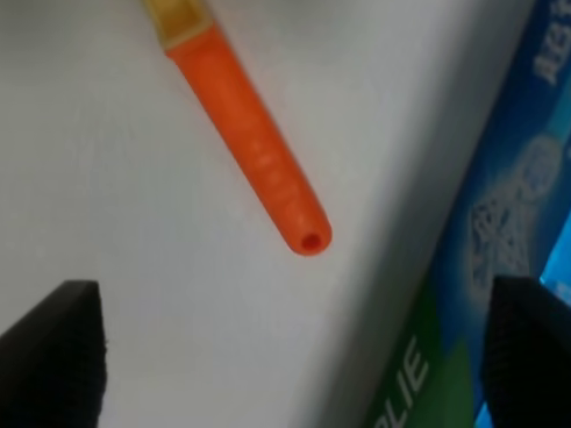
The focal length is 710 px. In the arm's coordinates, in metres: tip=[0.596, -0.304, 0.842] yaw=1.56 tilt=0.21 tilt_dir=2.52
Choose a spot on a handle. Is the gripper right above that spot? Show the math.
Handle: at (254, 150)
Going straight down, the gripper lands at: (254, 191)
Offset right in the image ≈ -0.001 m
Offset up in the image ≈ 0.013 m
Image right, in the arm's axes = (cos(yaw), sin(yaw)) = (cos(1.56), sin(1.56)) = (0.011, 1.000)
Image up, in the arm's axes = (-sin(yaw), cos(yaw)) = (-1.000, 0.011)
Move = offset right * image right + offset up * image up = -0.001 * (0.011, 1.000) + 0.013 * (-1.000, 0.011) = (-0.013, -0.001) m
New position = tip + move = (0.596, -0.304) + (-0.013, -0.001) = (0.583, -0.305) m
Length of the move = sqrt((-0.013)^2 + (-0.001)^2) = 0.013 m
Lined up (within 0.02 m)? 0.013 < 0.02, so yes
